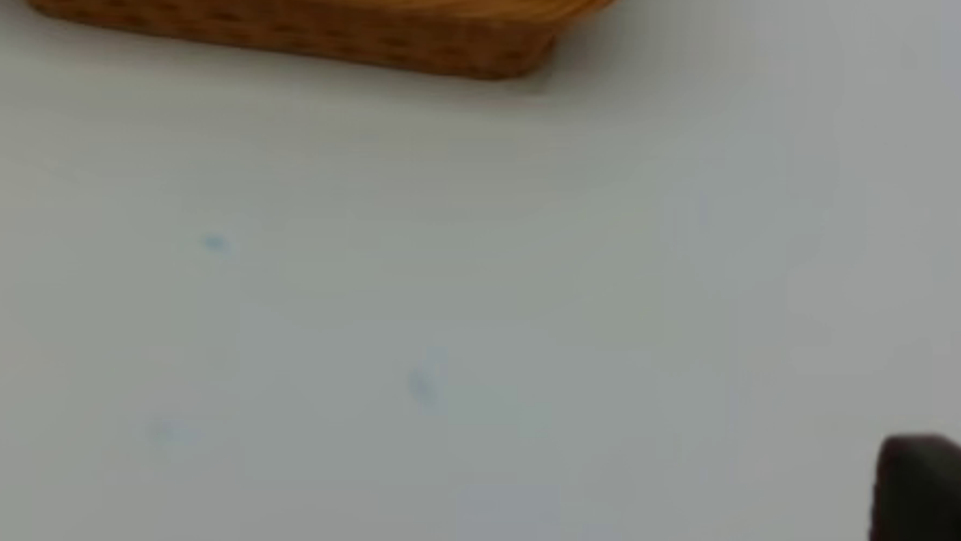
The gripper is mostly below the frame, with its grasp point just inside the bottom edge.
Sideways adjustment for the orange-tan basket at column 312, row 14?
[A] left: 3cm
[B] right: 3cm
[A]
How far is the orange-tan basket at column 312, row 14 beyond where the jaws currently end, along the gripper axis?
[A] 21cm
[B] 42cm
[B]
